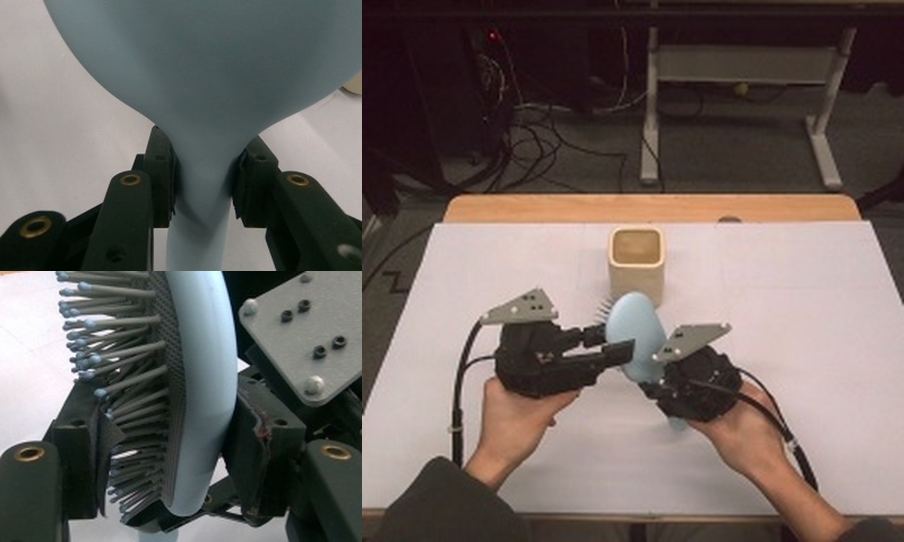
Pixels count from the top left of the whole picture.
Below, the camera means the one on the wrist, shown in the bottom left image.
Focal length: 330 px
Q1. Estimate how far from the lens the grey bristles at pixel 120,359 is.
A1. 10.0 cm

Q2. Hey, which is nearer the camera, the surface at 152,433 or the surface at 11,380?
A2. the surface at 152,433

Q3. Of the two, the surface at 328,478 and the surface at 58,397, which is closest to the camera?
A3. the surface at 328,478

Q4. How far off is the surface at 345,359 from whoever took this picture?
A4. 11.3 cm

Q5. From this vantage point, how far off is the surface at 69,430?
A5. 7.6 cm

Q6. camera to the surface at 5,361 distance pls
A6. 32.9 cm

